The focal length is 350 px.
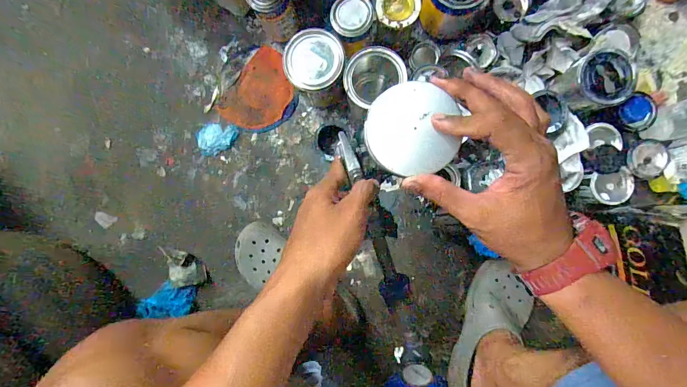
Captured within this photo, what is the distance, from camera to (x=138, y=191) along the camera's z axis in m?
0.724

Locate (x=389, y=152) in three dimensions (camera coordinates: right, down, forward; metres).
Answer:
(0.038, -0.034, 0.289)

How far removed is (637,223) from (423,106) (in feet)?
1.503

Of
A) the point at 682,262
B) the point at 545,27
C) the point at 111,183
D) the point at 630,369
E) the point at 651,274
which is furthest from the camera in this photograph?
the point at 111,183

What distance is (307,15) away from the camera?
699 millimetres

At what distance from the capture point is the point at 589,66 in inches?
23.06

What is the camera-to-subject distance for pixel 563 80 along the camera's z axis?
2.185 ft

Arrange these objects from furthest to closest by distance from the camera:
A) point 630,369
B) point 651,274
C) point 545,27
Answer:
point 545,27 > point 651,274 > point 630,369

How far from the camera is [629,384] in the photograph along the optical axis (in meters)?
0.249

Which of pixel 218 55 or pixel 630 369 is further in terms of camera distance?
pixel 218 55

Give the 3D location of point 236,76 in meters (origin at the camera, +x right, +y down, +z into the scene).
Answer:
(-0.221, -0.242, 0.716)

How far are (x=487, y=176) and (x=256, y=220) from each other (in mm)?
533

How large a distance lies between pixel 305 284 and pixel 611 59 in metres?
0.641

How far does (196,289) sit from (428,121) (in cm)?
62.0

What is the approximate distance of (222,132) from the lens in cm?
72.2

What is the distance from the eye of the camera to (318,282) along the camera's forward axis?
10.66 inches

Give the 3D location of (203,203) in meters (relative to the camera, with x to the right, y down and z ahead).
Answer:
(-0.294, 0.022, 0.728)

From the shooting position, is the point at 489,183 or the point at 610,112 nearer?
the point at 489,183

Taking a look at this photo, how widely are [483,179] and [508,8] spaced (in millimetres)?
523

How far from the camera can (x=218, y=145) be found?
2.366 ft

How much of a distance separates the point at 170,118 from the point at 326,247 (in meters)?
0.596

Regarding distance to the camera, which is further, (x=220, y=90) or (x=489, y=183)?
(x=220, y=90)

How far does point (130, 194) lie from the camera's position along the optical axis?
2.370 feet
